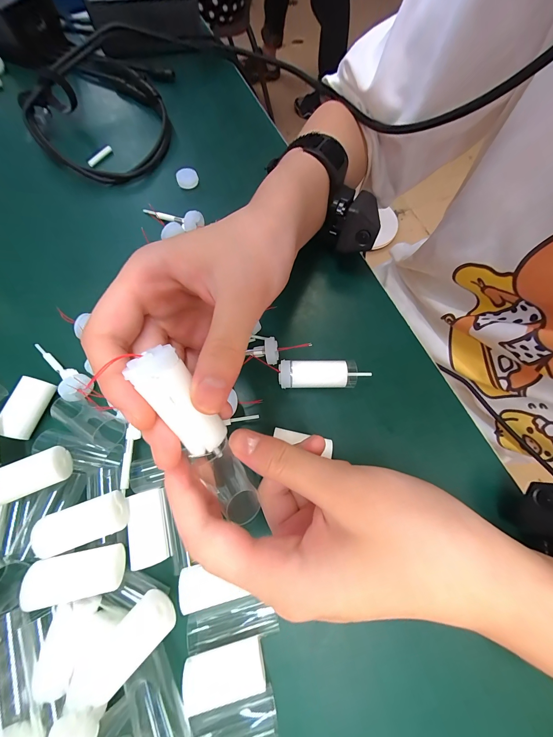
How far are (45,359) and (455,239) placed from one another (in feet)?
1.186

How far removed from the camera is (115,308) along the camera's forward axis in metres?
0.112

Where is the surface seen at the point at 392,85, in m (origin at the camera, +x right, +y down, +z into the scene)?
(0.085, -0.207, 0.198)

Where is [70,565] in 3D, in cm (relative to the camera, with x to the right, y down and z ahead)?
(-10.8, 10.3, 14.2)

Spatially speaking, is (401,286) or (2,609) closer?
(2,609)

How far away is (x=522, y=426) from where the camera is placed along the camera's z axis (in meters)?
0.270

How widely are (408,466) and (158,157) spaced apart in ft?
1.242

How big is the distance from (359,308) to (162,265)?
0.555ft

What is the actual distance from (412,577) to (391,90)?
300 millimetres

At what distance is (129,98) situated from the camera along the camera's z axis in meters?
0.316

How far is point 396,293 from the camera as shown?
38.8 cm

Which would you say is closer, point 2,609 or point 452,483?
point 2,609

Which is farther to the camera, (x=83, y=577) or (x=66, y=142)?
(x=66, y=142)

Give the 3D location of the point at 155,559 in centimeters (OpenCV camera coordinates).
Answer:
(-7.0, 11.1, 15.8)

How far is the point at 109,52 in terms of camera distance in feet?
1.052

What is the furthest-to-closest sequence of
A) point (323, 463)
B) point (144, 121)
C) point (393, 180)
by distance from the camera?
point (144, 121), point (393, 180), point (323, 463)

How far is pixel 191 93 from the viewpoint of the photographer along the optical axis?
1.128 ft

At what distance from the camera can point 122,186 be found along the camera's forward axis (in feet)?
0.911

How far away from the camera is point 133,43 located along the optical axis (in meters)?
0.313

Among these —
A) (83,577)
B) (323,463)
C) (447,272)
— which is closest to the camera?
(323,463)

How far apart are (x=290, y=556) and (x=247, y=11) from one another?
1.951m

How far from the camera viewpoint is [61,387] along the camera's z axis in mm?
185

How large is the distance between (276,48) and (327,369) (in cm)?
246.2
